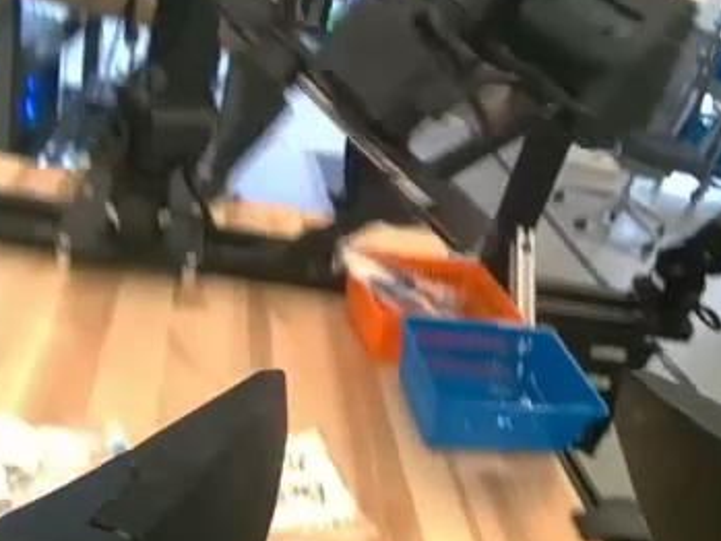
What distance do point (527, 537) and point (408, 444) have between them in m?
0.111

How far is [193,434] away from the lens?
79 millimetres

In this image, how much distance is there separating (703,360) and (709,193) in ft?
7.231

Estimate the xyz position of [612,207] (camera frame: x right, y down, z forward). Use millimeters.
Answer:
(1474, -368, 3829)

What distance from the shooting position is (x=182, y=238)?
63.4cm

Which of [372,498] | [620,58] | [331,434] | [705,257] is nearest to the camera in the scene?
[620,58]

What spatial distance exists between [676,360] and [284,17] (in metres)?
2.702

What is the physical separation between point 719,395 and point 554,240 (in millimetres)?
1110

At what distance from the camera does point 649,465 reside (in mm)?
92

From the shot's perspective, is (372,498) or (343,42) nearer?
(343,42)

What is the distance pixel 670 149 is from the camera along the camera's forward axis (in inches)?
137.28

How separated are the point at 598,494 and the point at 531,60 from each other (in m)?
0.360

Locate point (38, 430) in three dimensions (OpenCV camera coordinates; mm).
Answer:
(-196, 98, 418)

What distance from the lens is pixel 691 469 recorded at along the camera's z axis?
81 millimetres

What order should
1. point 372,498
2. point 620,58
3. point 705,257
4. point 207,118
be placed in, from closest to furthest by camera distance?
point 620,58 → point 372,498 → point 207,118 → point 705,257

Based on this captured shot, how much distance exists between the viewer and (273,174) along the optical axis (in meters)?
3.089

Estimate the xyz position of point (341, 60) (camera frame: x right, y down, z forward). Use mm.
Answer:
(-7, -89, 288)

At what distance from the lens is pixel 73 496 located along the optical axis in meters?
0.064

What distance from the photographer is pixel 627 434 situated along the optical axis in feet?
0.327

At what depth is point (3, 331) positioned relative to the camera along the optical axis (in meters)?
0.513

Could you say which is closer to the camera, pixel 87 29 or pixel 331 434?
pixel 331 434

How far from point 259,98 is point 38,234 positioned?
361mm

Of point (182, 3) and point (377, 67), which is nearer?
point (377, 67)
